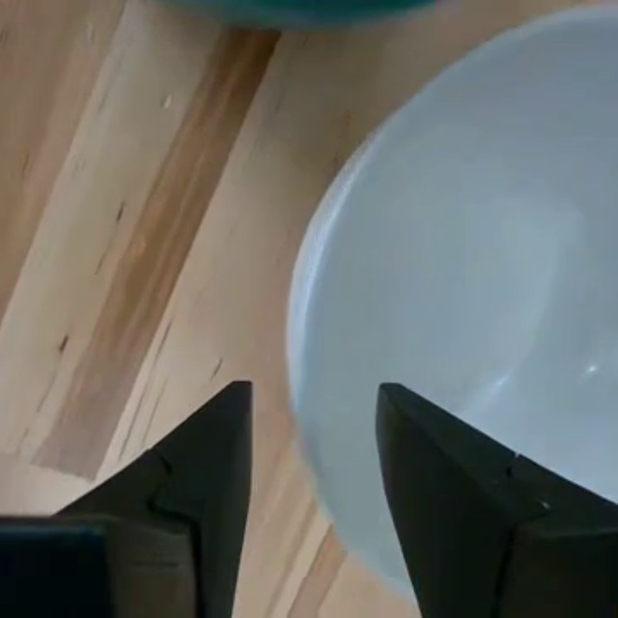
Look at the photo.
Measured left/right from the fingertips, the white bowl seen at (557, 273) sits 0.08 metres to the right.
